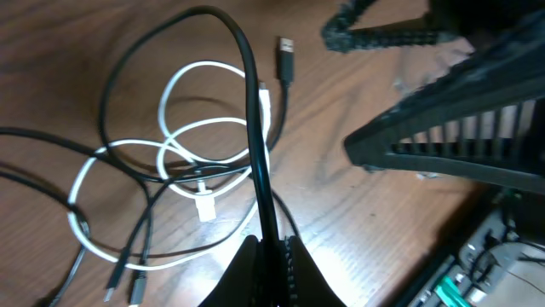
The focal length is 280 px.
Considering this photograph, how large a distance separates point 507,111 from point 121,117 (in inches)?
9.51

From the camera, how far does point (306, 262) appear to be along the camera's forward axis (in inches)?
2.88

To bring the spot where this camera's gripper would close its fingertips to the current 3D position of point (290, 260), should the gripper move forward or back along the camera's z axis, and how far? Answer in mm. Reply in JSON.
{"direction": "back", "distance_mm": 18}

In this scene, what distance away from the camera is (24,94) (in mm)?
205

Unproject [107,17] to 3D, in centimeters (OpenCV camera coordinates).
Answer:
(-13.4, -11.0, 22.0)

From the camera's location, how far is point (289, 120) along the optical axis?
0.27m

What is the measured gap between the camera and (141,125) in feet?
0.75

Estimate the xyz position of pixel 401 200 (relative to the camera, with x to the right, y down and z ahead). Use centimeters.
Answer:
(14.1, 5.2, 30.6)

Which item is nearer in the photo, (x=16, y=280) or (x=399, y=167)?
(x=399, y=167)

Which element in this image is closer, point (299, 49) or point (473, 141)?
point (473, 141)

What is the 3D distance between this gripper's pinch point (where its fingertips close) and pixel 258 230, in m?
0.17

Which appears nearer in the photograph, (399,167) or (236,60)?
(399,167)

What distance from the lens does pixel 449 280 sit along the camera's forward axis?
29.4 centimetres

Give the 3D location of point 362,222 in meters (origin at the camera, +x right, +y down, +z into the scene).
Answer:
(0.093, 0.072, 0.292)

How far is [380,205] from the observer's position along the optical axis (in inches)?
11.74

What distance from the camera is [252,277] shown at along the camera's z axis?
0.229ft

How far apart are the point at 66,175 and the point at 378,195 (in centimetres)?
28.8

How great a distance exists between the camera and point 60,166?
212 mm

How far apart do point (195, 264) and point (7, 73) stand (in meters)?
0.21

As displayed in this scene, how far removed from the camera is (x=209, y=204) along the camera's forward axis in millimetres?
246

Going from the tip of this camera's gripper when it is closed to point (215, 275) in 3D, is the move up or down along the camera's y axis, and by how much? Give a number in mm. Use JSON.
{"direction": "down", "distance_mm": 76}

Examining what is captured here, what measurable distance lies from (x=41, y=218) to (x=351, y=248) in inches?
10.83

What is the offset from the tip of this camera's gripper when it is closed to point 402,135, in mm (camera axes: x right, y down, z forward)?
(43, -40, -4)

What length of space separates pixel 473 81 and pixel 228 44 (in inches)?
8.37

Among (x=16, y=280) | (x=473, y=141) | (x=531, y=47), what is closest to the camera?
(x=531, y=47)

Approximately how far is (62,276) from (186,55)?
0.668 ft

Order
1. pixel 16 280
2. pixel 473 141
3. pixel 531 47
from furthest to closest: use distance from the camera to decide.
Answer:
pixel 16 280, pixel 473 141, pixel 531 47
